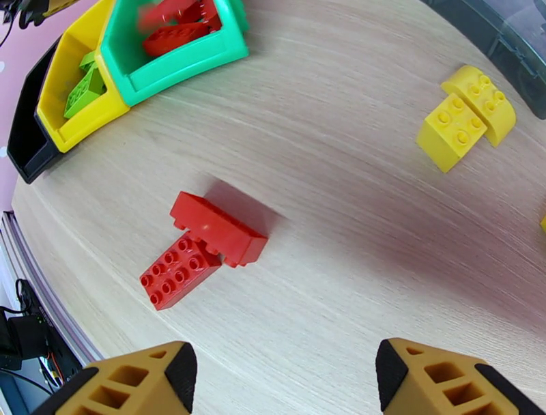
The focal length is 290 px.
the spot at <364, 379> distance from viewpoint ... 17.2 cm
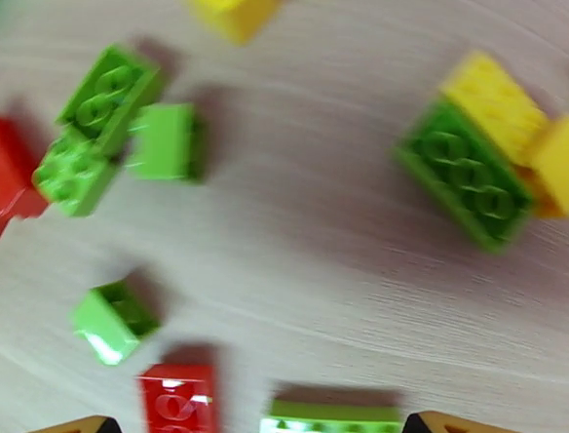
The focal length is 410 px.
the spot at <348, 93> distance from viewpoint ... 18.6 cm
